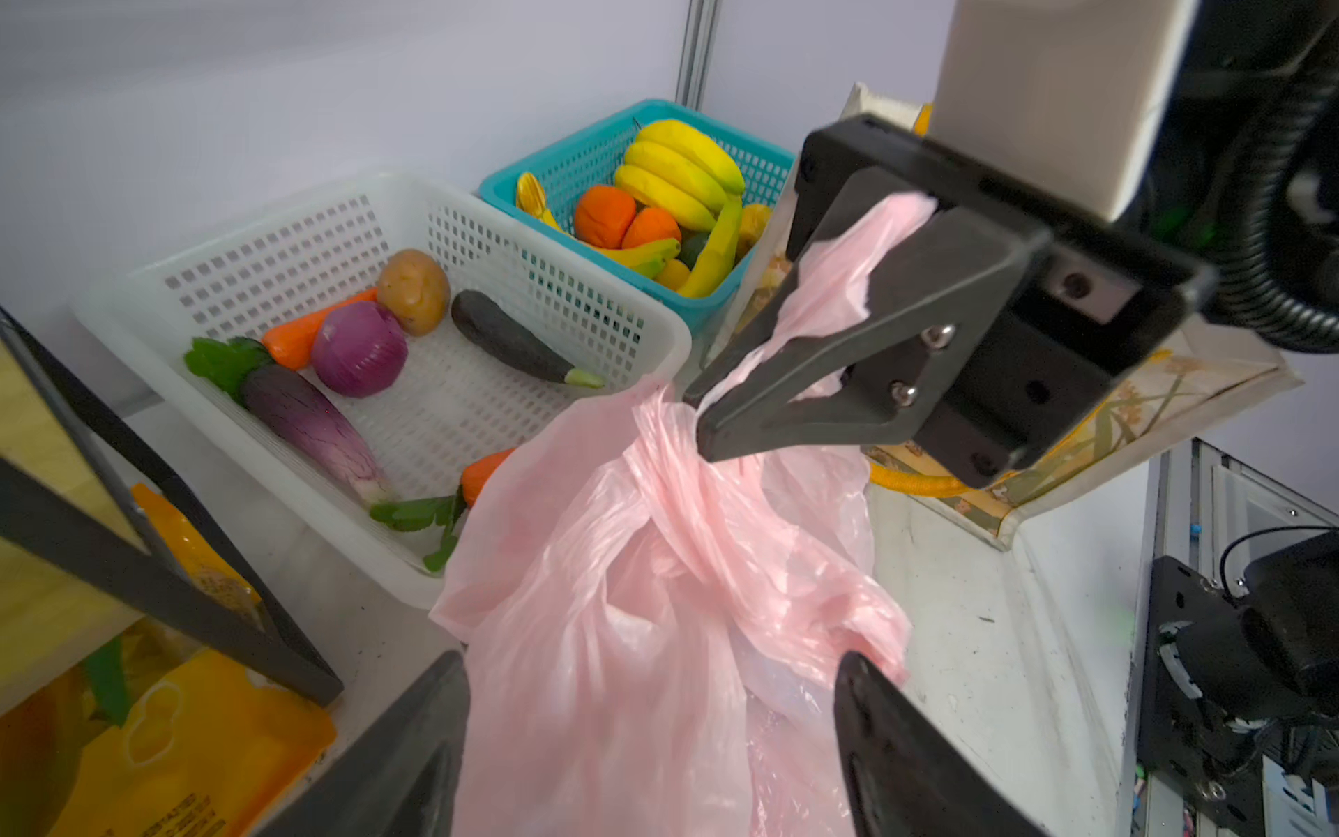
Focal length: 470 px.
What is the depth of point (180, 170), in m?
0.344
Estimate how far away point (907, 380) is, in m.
0.131
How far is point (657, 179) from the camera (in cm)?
55.4
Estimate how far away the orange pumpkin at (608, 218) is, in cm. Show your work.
Real size ≈ 6.3 cm
Edge pixels: (578, 203), (627, 228)
Size in pixels = √((627 - 578)² + (228 - 203)²) = 55 px
Depth = focal length × real size / size in pixels = 470 × 6.3 / 55 = 53.8 cm
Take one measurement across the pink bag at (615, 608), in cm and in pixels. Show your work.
Real size ≈ 13.8 cm
Edge pixels: (434, 608), (899, 608)
Size in pixels = 899 - 434 = 465 px
